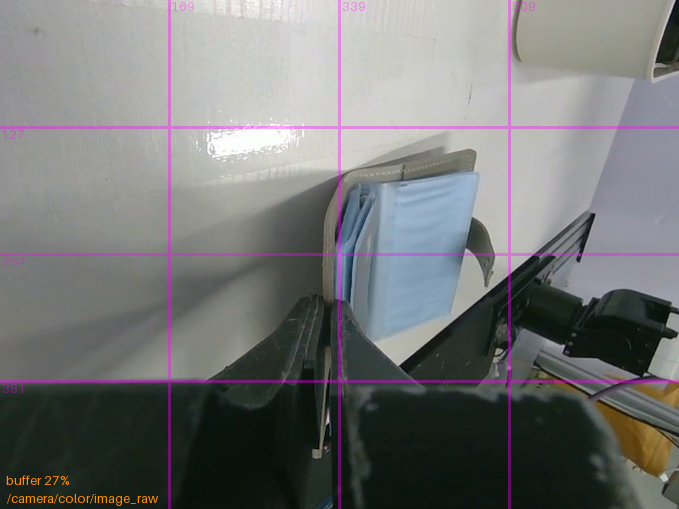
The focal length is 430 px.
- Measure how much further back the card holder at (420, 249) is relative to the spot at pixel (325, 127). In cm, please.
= 5.3
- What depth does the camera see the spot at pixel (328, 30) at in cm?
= 15.3
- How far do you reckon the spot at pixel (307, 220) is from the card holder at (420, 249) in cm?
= 7.0
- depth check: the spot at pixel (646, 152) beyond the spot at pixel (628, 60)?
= Yes.
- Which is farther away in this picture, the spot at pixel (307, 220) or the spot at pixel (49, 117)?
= spot at pixel (307, 220)
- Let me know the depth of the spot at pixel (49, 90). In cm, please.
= 9.8
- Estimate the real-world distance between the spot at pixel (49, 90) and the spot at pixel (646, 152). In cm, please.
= 78.1
